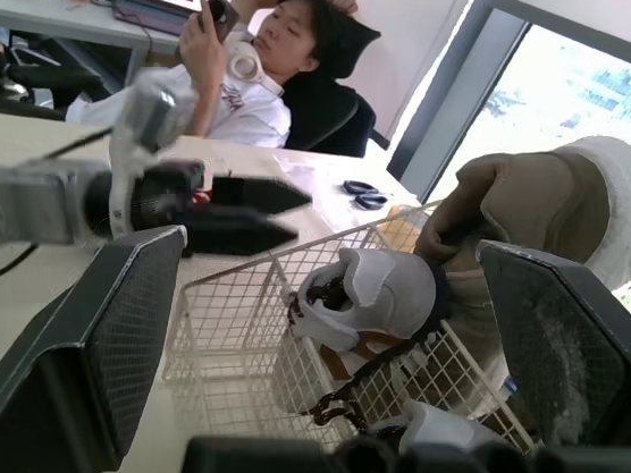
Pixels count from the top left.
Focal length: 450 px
Input: If I'm looking through this camera, how far away is the point at (57, 175) in mm? Return JSON.
Output: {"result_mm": 279}
Input: Ranking the point at (161, 6) and the point at (342, 211) by distance from the camera, which comes out farther? Return JSON.
Output: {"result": "point at (161, 6)"}
Input: What depth does the camera see the point at (245, 115) at in mm? Return JSON.
Output: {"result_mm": 967}
Input: How far away does the point at (215, 47) sit from the point where this was shot in mm? Return JSON.
Output: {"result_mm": 821}
Input: Taking depth into account, what's the distance between the point at (161, 6) and the point at (0, 177) in mm? Return JSON.
Output: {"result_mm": 1261}
Input: Please report the distance between the lens and the point at (0, 177). Measure in mm. Return JSON.
Output: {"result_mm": 273}
